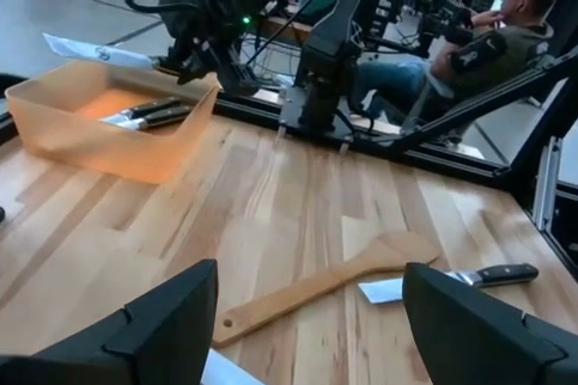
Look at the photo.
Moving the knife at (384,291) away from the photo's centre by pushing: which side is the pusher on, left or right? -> Left.
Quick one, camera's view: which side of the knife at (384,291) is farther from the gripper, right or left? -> Right.
